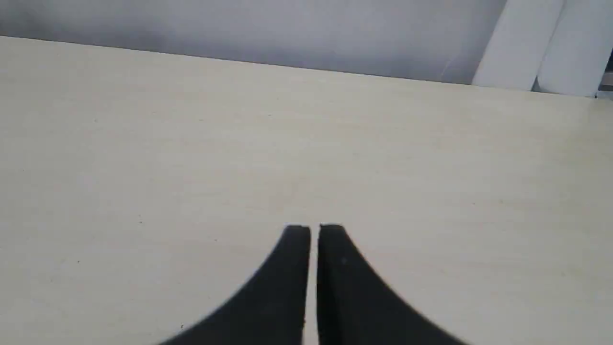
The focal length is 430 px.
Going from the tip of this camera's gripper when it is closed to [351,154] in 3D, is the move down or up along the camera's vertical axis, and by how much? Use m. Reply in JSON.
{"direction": "up", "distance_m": 0.036}

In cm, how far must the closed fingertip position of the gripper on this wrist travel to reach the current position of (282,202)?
28.0

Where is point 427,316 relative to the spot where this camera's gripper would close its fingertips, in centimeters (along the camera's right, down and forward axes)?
(8.5, 8.6, 19.1)

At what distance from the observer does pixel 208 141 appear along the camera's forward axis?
1.550 ft

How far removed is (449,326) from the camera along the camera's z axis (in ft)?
1.008

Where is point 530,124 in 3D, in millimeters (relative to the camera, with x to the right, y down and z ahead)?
(311, -52, 599)

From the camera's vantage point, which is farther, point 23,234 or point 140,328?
point 23,234

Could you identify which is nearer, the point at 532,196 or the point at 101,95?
the point at 532,196

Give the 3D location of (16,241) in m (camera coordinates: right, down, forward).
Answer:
(-0.221, 0.060, 0.327)

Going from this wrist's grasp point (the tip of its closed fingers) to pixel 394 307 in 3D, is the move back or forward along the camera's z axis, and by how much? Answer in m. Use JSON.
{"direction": "back", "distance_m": 0.045}

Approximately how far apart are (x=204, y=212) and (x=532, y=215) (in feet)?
1.042

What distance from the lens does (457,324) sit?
0.310 metres

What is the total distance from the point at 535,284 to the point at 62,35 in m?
0.742

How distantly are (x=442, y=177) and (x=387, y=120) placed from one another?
129 millimetres

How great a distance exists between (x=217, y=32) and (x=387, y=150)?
1.162 feet

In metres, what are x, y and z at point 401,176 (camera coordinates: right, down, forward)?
(0.101, 0.015, 0.458)

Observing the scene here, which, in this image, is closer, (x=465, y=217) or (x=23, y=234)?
(x=23, y=234)

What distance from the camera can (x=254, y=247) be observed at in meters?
0.349

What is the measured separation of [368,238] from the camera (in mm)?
373

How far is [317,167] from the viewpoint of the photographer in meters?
0.456

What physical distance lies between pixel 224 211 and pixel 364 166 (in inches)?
6.48

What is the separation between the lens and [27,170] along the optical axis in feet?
1.307

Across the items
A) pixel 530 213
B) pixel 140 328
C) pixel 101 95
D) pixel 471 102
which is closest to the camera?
pixel 140 328

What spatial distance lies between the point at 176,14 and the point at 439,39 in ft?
1.347

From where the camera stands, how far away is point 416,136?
53.6cm

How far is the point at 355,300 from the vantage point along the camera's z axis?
0.077 meters

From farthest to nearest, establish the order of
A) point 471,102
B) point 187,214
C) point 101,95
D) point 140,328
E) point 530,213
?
point 471,102, point 101,95, point 530,213, point 187,214, point 140,328
